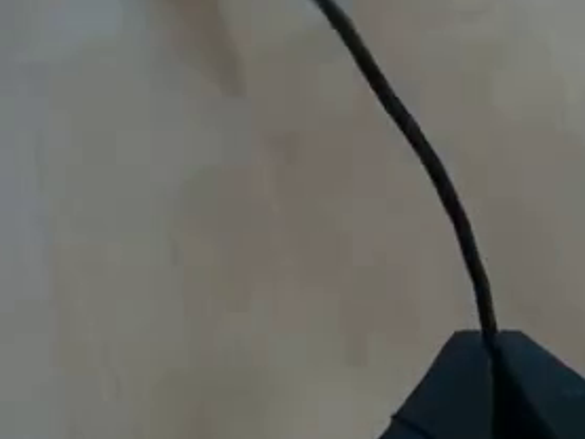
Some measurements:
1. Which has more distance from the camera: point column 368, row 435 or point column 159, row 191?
point column 159, row 191
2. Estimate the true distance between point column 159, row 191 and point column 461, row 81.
12.0 cm
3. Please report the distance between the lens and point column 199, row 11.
31.5 cm
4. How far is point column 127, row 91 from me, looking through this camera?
30.0 cm
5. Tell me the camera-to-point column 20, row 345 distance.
25.0 cm
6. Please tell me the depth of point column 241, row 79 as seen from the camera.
28.7 cm
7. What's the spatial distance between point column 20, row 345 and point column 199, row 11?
15.6 cm
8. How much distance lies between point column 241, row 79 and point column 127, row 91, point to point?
4.8 cm
